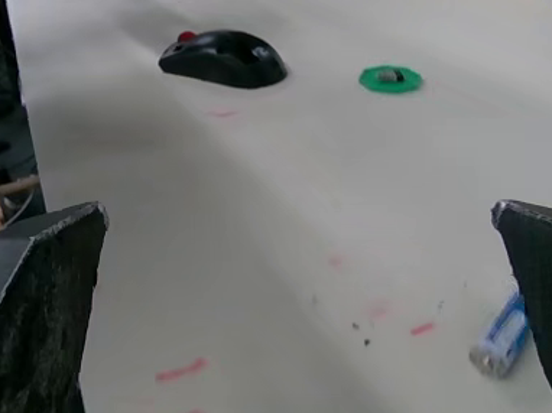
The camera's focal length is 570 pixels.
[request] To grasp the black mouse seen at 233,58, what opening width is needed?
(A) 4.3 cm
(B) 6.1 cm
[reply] (A)
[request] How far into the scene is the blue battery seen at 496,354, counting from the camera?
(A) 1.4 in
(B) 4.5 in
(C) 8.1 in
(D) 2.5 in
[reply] (C)
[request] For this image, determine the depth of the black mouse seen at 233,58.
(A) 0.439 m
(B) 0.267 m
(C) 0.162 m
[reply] (A)
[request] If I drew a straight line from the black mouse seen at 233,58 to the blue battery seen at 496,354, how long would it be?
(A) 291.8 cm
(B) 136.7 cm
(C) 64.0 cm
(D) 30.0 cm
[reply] (D)
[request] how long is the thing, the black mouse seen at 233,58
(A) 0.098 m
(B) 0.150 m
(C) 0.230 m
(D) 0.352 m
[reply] (A)
